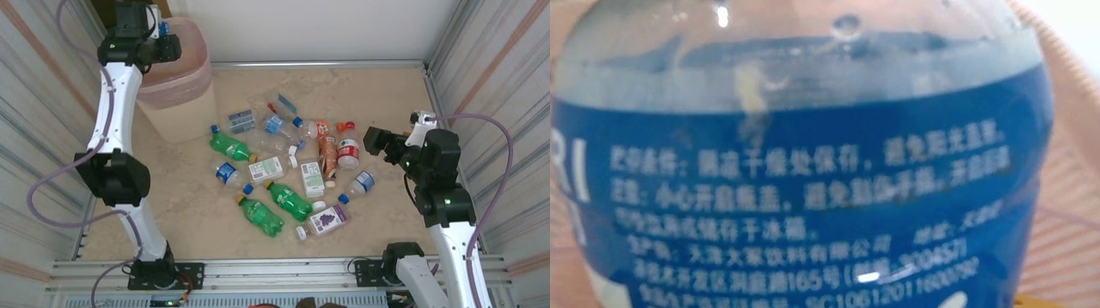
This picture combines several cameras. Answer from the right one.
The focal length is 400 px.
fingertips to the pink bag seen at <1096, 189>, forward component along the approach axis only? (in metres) 0.055 metres.
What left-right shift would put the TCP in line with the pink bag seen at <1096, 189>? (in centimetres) Right by 10.1 centimetres.
